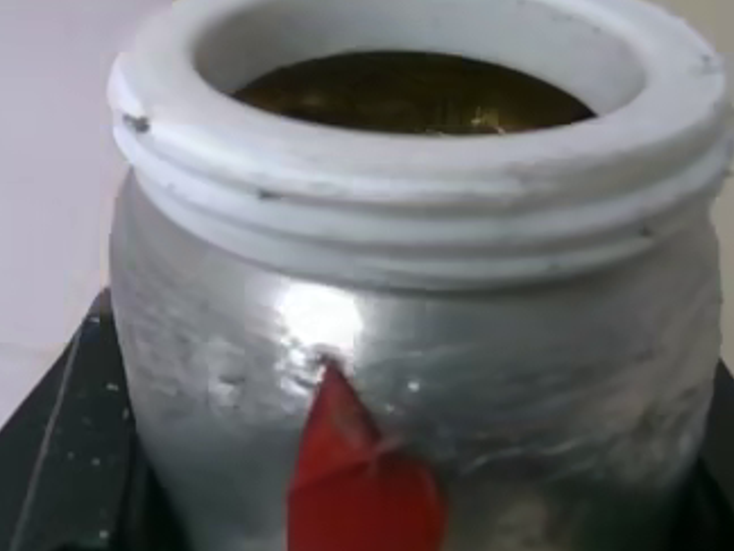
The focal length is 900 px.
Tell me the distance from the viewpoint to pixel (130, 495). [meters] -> 0.061 meters
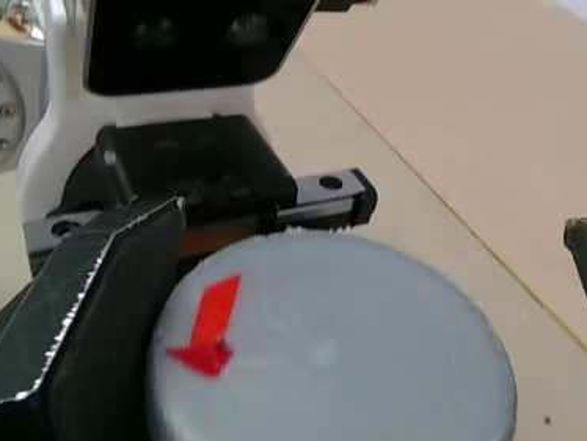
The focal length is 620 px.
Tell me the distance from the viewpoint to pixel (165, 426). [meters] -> 0.072 meters
